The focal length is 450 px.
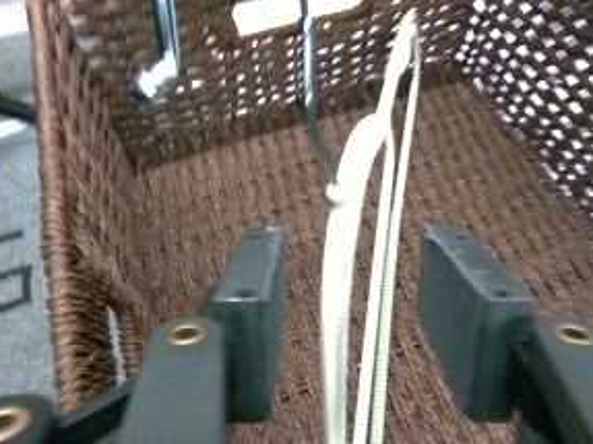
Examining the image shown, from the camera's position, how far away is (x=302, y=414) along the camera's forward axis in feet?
0.71

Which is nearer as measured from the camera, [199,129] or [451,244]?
[451,244]

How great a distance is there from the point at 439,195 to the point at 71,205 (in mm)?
206

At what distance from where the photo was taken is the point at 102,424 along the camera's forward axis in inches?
2.64

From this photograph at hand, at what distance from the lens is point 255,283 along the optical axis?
82mm

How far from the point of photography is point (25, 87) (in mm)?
1344

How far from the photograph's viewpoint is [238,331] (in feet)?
0.25

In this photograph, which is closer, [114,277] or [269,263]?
[269,263]

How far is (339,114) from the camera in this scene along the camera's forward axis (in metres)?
0.32

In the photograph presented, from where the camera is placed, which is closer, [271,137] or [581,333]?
[581,333]

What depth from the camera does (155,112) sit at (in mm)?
286

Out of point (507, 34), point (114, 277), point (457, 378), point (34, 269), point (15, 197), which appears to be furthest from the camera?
point (15, 197)

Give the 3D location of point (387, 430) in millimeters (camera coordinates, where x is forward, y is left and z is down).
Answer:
(211, -44, 100)

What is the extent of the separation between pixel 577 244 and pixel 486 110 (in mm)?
113

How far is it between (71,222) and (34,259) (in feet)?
3.02

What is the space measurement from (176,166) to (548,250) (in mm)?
235

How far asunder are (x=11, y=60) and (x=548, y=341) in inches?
67.11

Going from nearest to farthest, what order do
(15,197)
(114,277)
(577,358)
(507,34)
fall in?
1. (577,358)
2. (114,277)
3. (507,34)
4. (15,197)

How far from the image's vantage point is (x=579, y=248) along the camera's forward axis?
252 mm

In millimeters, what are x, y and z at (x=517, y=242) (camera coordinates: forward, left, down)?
(257, -130, 12)

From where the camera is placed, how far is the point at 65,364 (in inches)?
4.73

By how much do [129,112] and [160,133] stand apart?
26 millimetres

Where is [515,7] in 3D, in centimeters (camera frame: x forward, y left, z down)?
(26.5, -13.2, -13.0)
